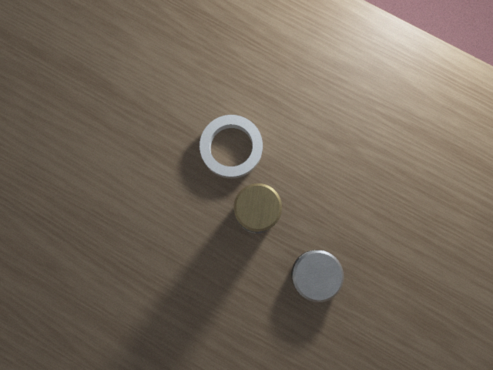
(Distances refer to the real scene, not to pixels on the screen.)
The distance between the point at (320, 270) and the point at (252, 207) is 16.8cm.
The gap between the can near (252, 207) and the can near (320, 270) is 6.9cm.
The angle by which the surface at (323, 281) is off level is 0°.
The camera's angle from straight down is 8°.
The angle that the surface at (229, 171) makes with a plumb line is 89°.
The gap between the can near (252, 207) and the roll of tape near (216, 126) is 3.2cm.
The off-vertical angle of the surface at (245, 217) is 89°.
